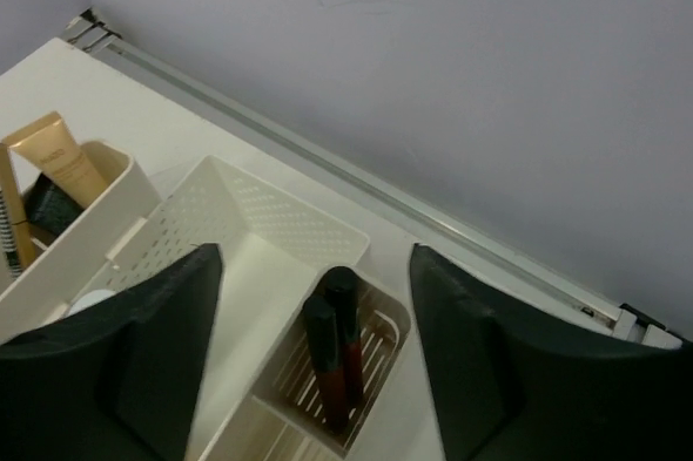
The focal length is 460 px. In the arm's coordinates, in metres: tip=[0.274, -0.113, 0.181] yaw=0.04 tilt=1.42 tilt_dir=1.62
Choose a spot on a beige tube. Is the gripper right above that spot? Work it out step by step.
Beige tube: pixel (44, 142)
Going straight down, the gripper lands at: (322, 300)
Error right in the picture ≈ -0.139 m
Error up in the picture ≈ 0.081 m
Picture right, in the arm's axes = (cos(yaw), sin(yaw)) = (cos(0.04), sin(0.04)) = (0.999, 0.040)
Picture up, in the arm's axes = (-sin(yaw), cos(yaw)) = (-0.040, 0.999)
Move = error right * picture right + error up * picture up = -0.139 * (0.999, 0.040) + 0.081 * (-0.040, 0.999) = (-0.142, 0.075) m
Target = tip + move = (0.274, -0.113) + (-0.142, 0.075) = (0.132, -0.038) m
Length of the move = sqrt((-0.142)^2 + 0.075^2) = 0.161 m
Lined up (within 0.02 m)? 0.161 >= 0.02, so no
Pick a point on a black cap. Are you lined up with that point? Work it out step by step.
Black cap: pixel (318, 312)
Going straight down, the gripper lands at: (322, 300)
Error right in the picture ≈ -0.001 m
Error up in the picture ≈ -0.005 m
Picture right, in the arm's axes = (cos(yaw), sin(yaw)) = (cos(0.04), sin(0.04)) = (0.999, 0.040)
Picture up, in the arm's axes = (-sin(yaw), cos(yaw)) = (-0.040, 0.999)
Move = error right * picture right + error up * picture up = -0.001 * (0.999, 0.040) + (-0.005) * (-0.040, 0.999) = (-0.001, -0.005) m
Target = tip + move = (0.274, -0.113) + (-0.001, -0.005) = (0.273, -0.118) m
Length of the move = sqrt((-0.001)^2 + (-0.005)^2) = 0.005 m
Lined up (within 0.02 m)? 0.005 < 0.02, so yes
